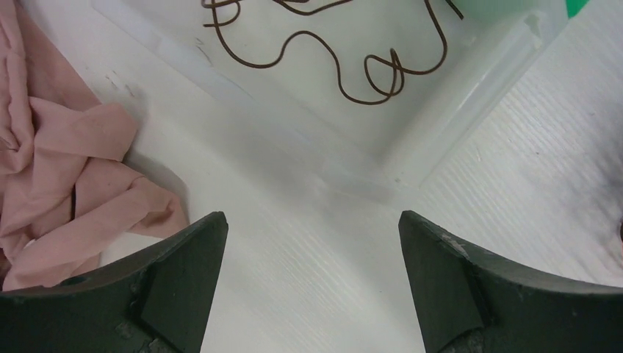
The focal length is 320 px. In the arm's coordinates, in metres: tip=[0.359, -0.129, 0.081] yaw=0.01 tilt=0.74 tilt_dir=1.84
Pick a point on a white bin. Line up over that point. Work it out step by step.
White bin: pixel (372, 148)
Spot straight below the gripper: (336, 187)
Error right in the picture ≈ 0.023 m
Error up in the picture ≈ 0.027 m
Picture right, in the arm's axes = (cos(yaw), sin(yaw)) = (cos(0.01), sin(0.01)) = (1.000, 0.010)
Picture up, in the arm's axes = (-sin(yaw), cos(yaw)) = (-0.010, 1.000)
Move = error right · picture right + error up · picture up = 0.023 · (1.000, 0.010) + 0.027 · (-0.010, 1.000) = (0.023, 0.027) m
New position = tip + move = (0.359, -0.129) + (0.023, 0.027) = (0.382, -0.102) m
Length of the move = √(0.023² + 0.027²) = 0.035 m
Lined up before the move (within 0.02 m)? 0.035 ≥ 0.02, so no
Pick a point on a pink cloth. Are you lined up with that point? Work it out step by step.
Pink cloth: pixel (65, 134)
Spot straight below the gripper: (336, 187)
Error right in the picture ≈ -0.163 m
Error up in the picture ≈ 0.038 m
Picture right, in the arm's axes = (cos(yaw), sin(yaw)) = (cos(0.01), sin(0.01)) = (1.000, 0.010)
Picture up, in the arm's axes = (-sin(yaw), cos(yaw)) = (-0.010, 1.000)
Move = error right · picture right + error up · picture up = -0.163 · (1.000, 0.010) + 0.038 · (-0.010, 1.000) = (-0.163, 0.036) m
New position = tip + move = (0.359, -0.129) + (-0.163, 0.036) = (0.196, -0.093) m
Length of the move = √((-0.163)² + 0.036²) = 0.167 m
Lined up (within 0.02 m)? 0.167 ≥ 0.02, so no
